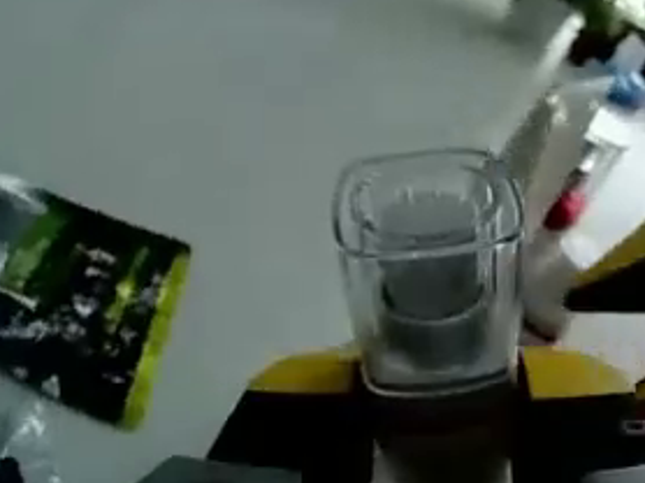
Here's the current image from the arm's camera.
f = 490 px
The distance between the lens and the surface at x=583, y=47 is 958 mm.
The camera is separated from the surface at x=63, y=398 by 196 mm.
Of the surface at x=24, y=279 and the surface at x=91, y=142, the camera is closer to the surface at x=24, y=279.
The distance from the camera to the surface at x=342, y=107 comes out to 461 mm.
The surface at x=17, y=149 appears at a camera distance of 285 mm.
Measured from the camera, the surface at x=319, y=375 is 100 mm away.
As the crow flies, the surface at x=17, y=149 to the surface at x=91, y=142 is 57 mm.
